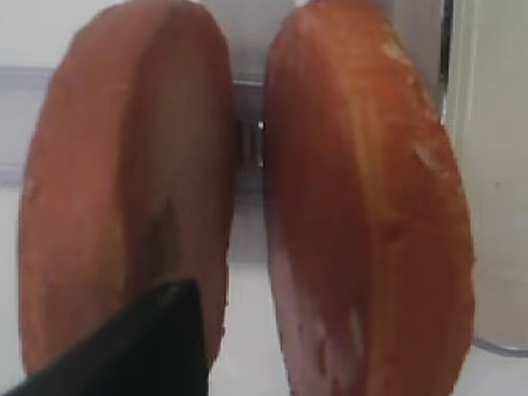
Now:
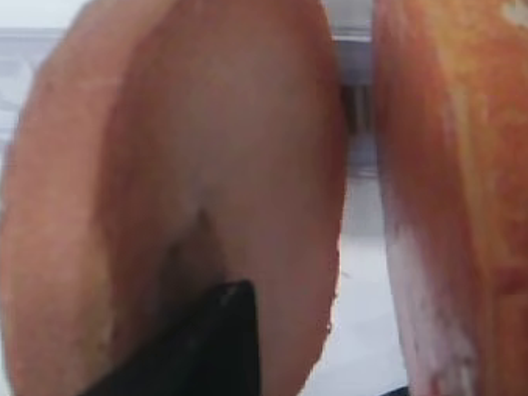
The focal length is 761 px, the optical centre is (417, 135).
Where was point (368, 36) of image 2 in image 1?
[260, 79]
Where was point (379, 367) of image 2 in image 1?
[249, 384]
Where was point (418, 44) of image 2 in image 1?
[320, 72]
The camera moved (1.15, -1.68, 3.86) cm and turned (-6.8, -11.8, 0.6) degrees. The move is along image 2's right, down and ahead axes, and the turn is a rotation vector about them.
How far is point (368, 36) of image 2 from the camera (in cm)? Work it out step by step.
Match in image 1: (260, 79)
Lens distortion: small
With the camera's turn undone = (260, 79) rotated by (6.8, 11.8, -0.6) degrees = (417, -10)
Parallax in x = 417 - 368 = 49 px
Pixels from centre = 417 - 417 = 0 px
Depth = (focal length · move right - pixels from centre · move ahead) / parallax = (761 · 1.15 - 0 · 3.86) / 49 = (875.15 - 0) / 49 = 875.15 / 49 = 17.9 cm
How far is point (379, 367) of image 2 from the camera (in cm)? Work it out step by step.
Match in image 1: (249, 384)
Lens distortion: small
With the camera's turn undone = (249, 384) rotated by (6.8, 11.8, -0.6) degrees = (413, 283)
Parallax in y = 283 - 367 = -84 px
Pixels from centre = 283 - 135 = 148 px
Depth = (focal length · move down - pixels from centre · move ahead) / parallax = (761 · (-1.68) - 148 · 3.86) / (-84) = (-1278.48 - 571.28) / (-84) = -1849.76 / (-84) = 22.0 cm
